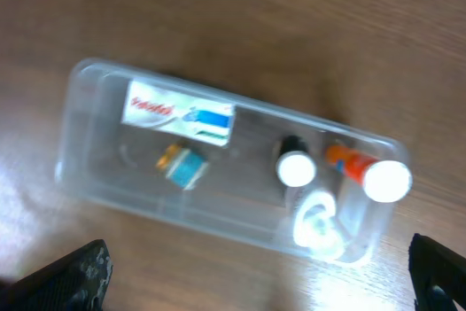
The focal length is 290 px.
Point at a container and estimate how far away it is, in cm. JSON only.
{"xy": [234, 208], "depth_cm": 38.0}
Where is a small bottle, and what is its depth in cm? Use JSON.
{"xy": [384, 176], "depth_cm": 22.8}
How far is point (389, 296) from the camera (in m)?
0.060
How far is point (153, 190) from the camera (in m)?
0.379
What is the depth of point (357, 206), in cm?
37.5
